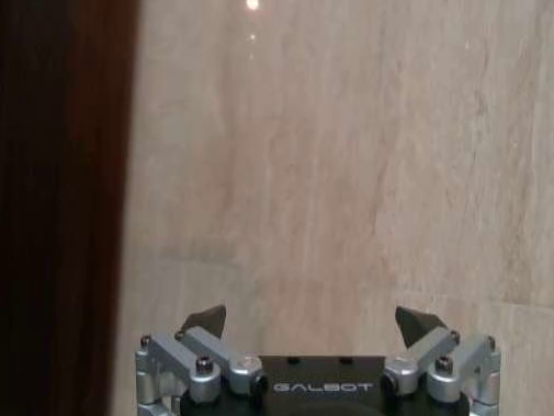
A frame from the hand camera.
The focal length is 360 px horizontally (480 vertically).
The camera sees pixel (227, 128) at a depth of 13.8 inches.
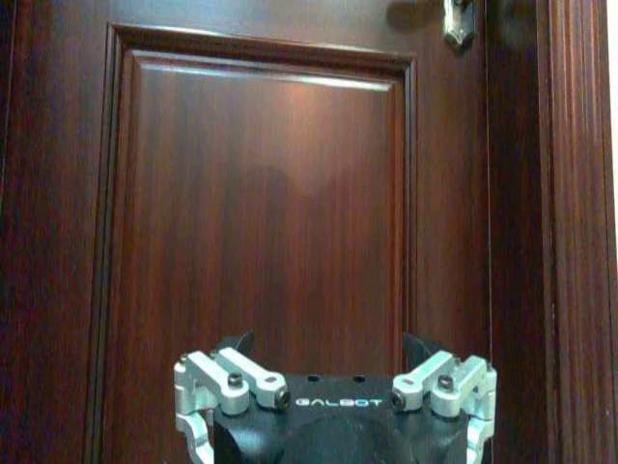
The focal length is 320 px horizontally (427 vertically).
The camera sees pixel (602, 43) at a depth of 15.2 inches.
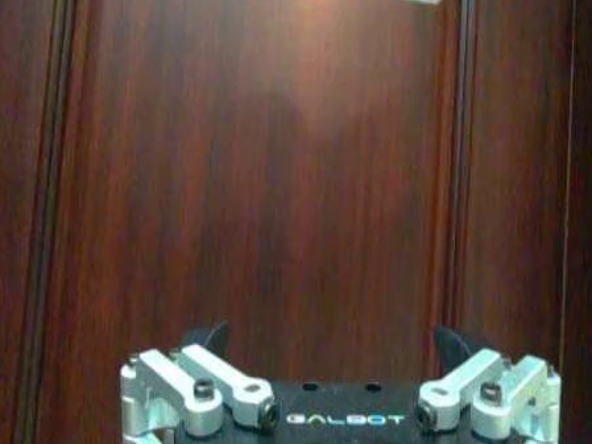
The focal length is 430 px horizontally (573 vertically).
The camera sees pixel (442, 254) at a depth of 18.3 inches.
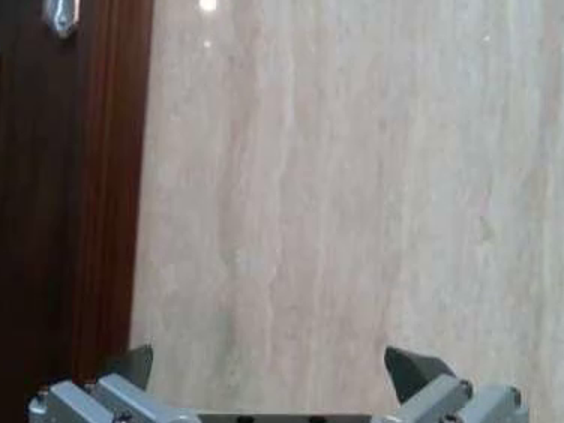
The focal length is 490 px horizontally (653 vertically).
The camera sees pixel (429, 14) at a depth of 19.9 inches.
